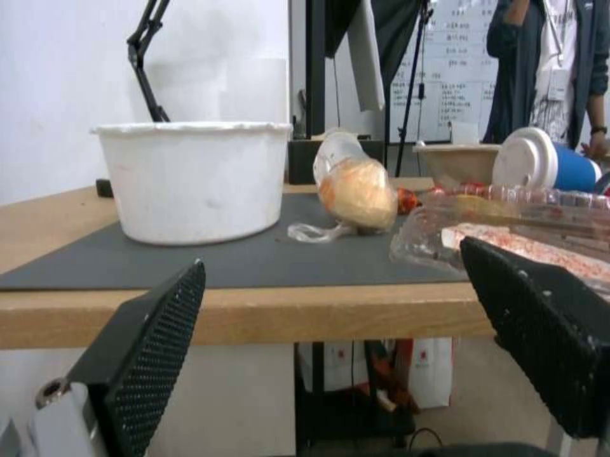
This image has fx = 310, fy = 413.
What's the depth to pixel (389, 266)?
Options: 174 millimeters | 250 millimeters | 517 millimeters | 359 millimeters
250 millimeters
If you measured from the camera, would pixel (580, 224) or pixel (419, 62) be closer?
Options: pixel (580, 224) | pixel (419, 62)
pixel (580, 224)
Where along the depth axis is pixel (417, 423), counting from the camera?
Options: 756 millimeters | 488 millimeters | 1171 millimeters
1171 millimeters
I'd like the distance from the camera to pixel (535, 117).
Options: 2880 millimeters | 684 millimeters | 333 millimeters | 1404 millimeters
1404 millimeters
From this vantage point, how far off is pixel (9, 126)?
Options: 775 millimeters | 216 millimeters | 410 millimeters
775 millimeters
What distance separates pixel (288, 65) from the camera?
Options: 424 millimeters | 739 millimeters
739 millimeters
what's the real distance pixel (389, 266) to pixel (288, 65)
Options: 595 millimeters | 1728 millimeters | 1014 millimeters
595 millimeters
